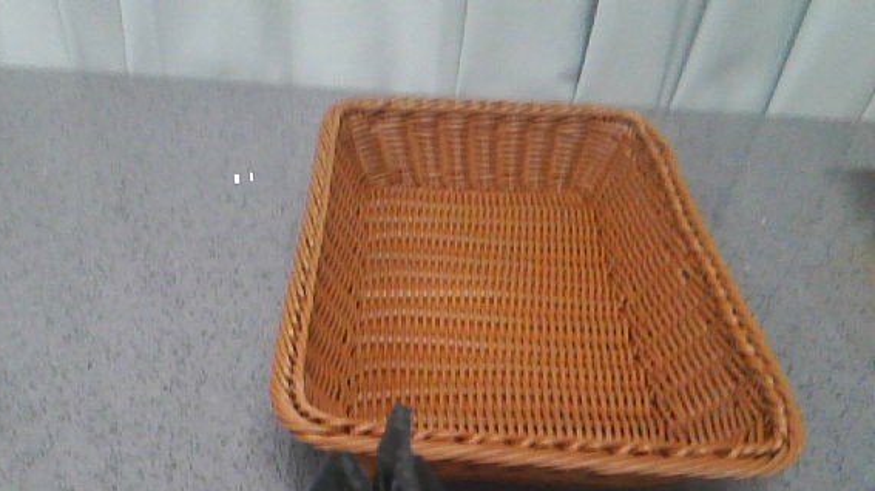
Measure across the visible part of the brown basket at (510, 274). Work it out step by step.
Physical size ≈ 24.1 cm
Opposite edges: (291, 282), (743, 300)
Size in the image = √((743 − 291)² + (300 − 282)²) = 452 px
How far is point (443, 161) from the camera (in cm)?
57.8
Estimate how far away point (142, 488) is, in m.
0.380
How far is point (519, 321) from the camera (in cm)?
46.5
